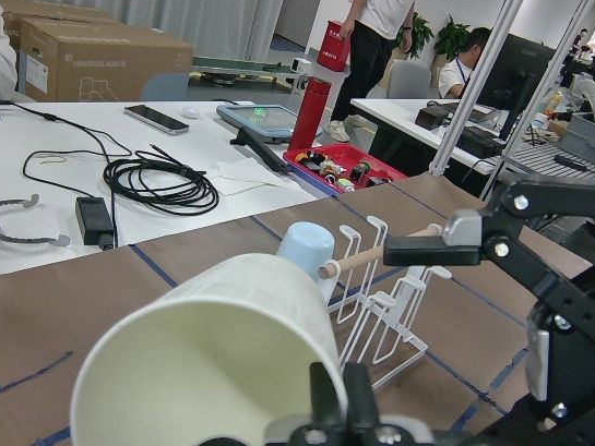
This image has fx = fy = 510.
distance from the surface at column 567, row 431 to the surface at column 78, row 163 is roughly 1.027 m
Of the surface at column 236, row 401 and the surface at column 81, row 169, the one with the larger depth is the surface at column 81, row 169.
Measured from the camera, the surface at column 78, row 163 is 1.047 m away.
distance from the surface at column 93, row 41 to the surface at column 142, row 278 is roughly 2.443 m
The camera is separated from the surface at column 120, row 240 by 0.865 m.
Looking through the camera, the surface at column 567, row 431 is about 0.218 m away.
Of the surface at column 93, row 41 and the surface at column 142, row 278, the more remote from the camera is the surface at column 93, row 41.
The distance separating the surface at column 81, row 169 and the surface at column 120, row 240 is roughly 0.253 m.
